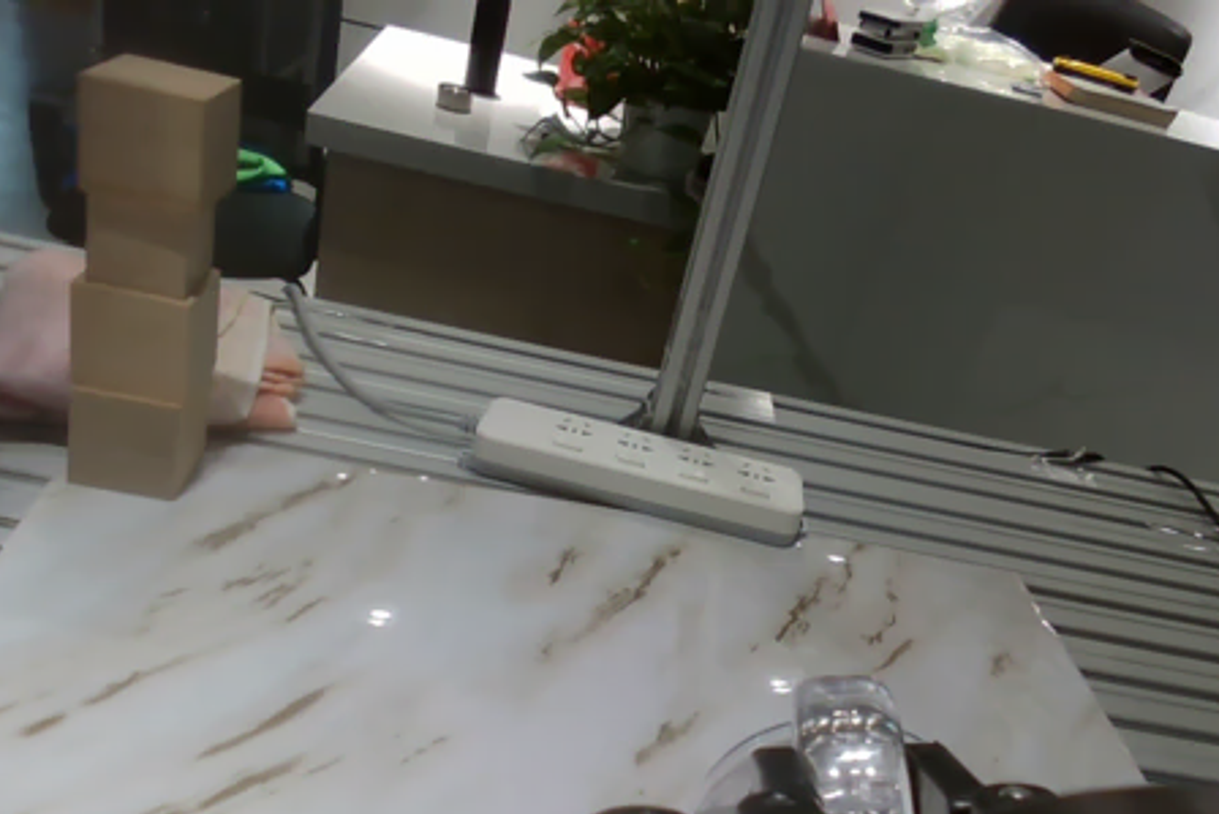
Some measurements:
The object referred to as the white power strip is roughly 21.8 cm long.
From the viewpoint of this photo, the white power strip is 80.5 cm away.
